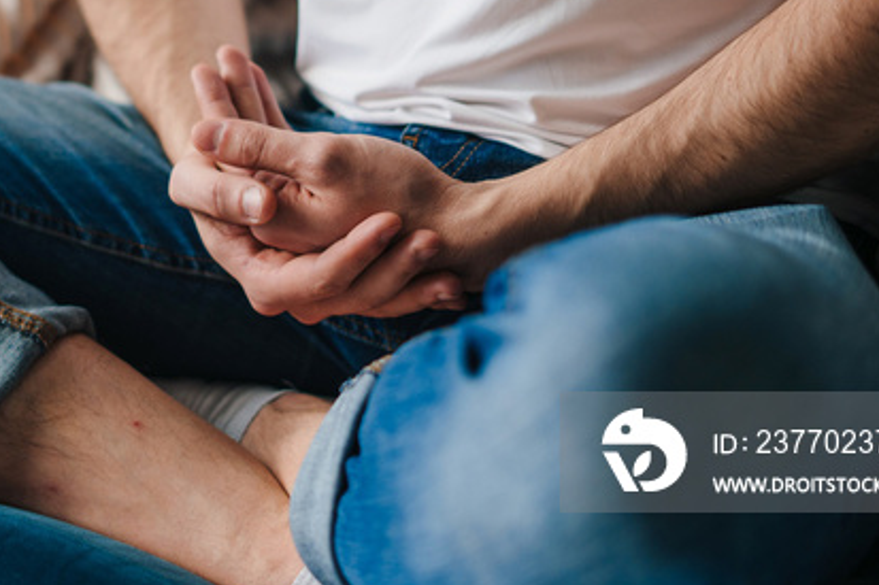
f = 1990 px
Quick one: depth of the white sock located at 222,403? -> about 1051 millimeters
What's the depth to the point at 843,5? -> about 930 millimeters
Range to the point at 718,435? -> about 813 millimeters
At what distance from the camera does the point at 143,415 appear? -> about 971 millimeters
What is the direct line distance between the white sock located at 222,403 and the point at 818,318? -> about 344 millimeters
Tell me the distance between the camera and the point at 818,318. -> about 820 millimeters
